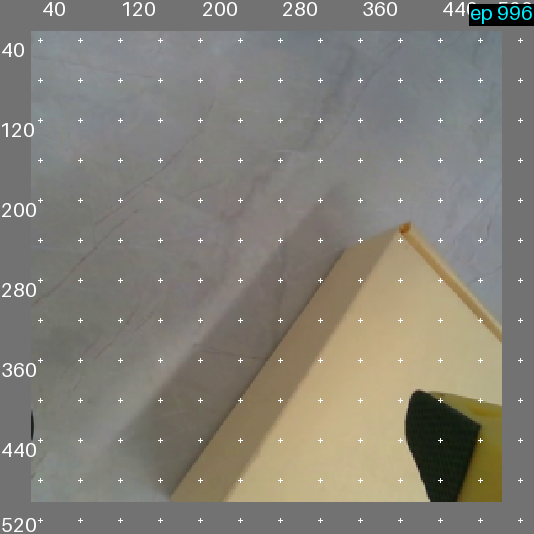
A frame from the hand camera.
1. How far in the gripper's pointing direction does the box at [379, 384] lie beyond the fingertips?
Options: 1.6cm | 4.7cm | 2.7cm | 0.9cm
4.7cm
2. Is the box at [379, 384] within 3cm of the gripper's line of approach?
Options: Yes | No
No
